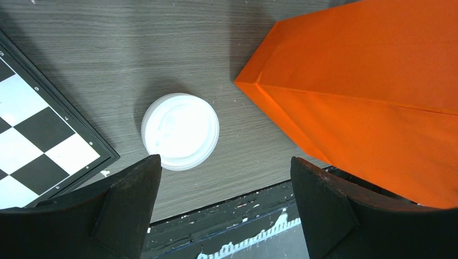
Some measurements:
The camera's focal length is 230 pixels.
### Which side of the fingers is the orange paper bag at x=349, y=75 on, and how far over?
Seen from the wrist camera, the orange paper bag is offset from the fingertips by 9.8 cm right.

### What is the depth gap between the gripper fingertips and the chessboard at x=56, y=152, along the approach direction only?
The along-axis distance from the fingertips to the chessboard works out to 5.4 cm.

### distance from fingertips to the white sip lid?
The separation between the fingertips and the white sip lid measures 14.6 cm.

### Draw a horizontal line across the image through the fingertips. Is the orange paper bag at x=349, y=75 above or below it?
The orange paper bag at x=349, y=75 appears above the fingertips in the image.

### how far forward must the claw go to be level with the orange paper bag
Ignoring sideways offset, the orange paper bag is ahead of the fingertips along the gripper's pointing direction by 7.0 cm.

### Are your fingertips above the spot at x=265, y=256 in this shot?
Yes.

